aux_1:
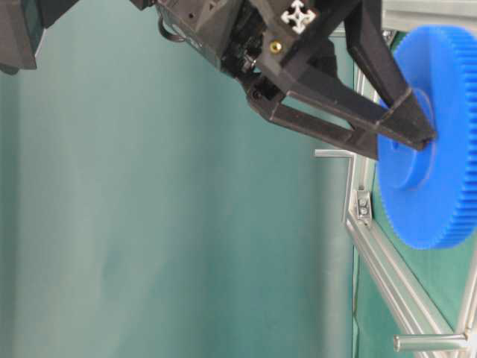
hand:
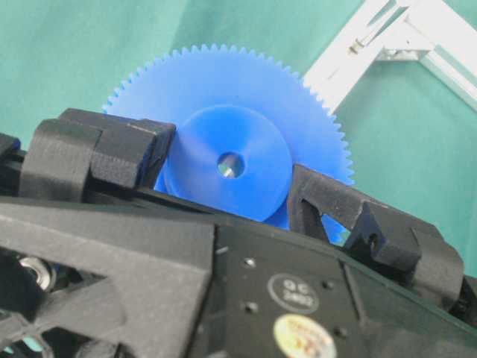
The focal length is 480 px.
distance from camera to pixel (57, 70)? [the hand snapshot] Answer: 249 millimeters
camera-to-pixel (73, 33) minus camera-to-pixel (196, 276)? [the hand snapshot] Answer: 166 millimeters
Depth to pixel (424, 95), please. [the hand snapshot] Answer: 281 millimeters
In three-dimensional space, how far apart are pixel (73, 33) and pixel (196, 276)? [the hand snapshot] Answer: 206 millimeters
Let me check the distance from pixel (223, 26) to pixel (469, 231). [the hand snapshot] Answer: 175 millimeters
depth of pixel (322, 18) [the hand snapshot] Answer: 265 millimeters
